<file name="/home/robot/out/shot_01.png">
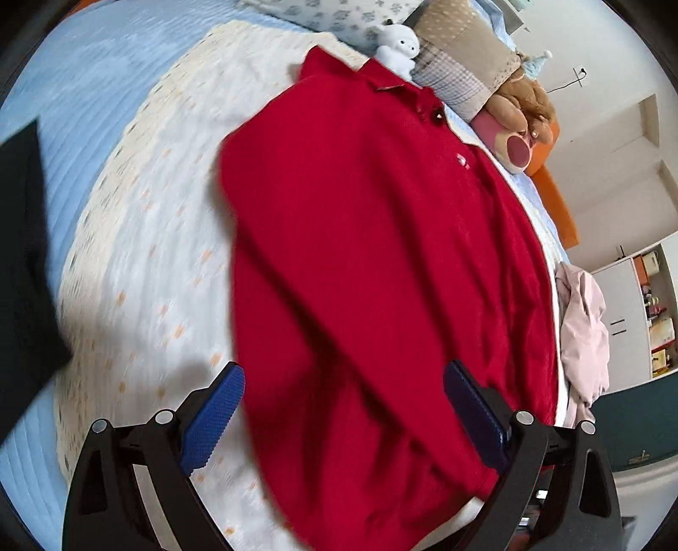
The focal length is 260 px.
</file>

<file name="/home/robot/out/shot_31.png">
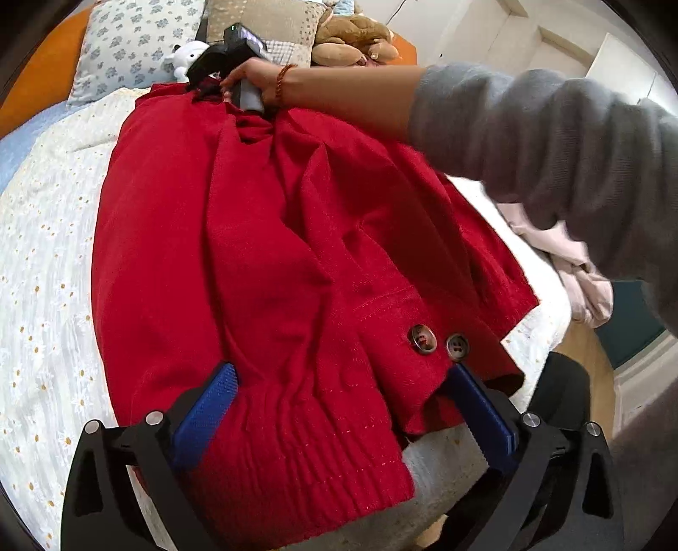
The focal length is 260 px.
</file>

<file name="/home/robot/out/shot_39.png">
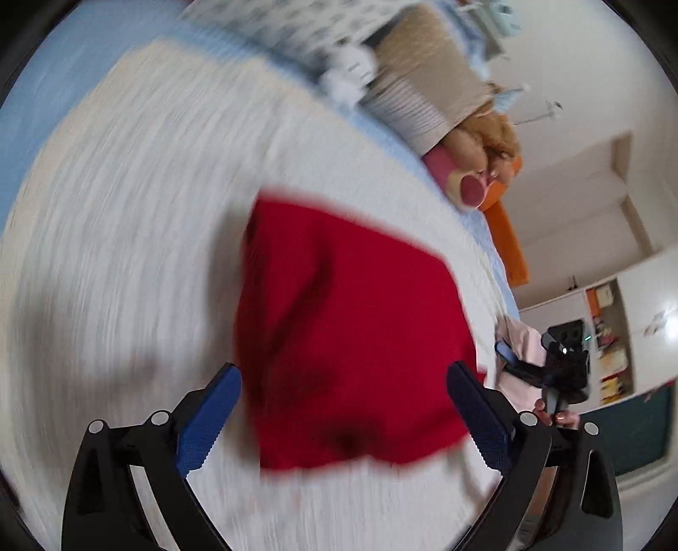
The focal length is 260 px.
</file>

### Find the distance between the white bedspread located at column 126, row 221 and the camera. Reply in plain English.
6.1 in, roughly.

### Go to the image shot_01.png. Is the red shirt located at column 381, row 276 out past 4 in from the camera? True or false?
true

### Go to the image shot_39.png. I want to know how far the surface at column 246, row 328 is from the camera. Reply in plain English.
Depth: 7.4 in.

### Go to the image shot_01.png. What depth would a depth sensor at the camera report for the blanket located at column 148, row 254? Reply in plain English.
Roughly 5.3 in.

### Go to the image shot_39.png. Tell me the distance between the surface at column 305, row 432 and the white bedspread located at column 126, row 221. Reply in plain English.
That's roughly 8.7 in.

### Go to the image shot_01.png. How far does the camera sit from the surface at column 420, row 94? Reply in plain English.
About 13.7 in from the camera.

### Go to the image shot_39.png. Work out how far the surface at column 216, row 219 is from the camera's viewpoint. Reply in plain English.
Roughly 8.7 in from the viewpoint.

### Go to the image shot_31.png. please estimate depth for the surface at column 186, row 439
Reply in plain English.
About 2.4 in from the camera.

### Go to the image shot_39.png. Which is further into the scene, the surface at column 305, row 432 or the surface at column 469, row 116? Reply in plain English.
The surface at column 469, row 116 sits farther back.

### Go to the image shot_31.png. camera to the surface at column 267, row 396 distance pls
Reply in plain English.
The surface at column 267, row 396 sits about 4.4 in away.

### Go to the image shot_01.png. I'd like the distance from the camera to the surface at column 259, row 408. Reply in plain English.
The depth is 5.6 in.

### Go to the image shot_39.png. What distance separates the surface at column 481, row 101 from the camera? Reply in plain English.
Maybe 21.0 in.

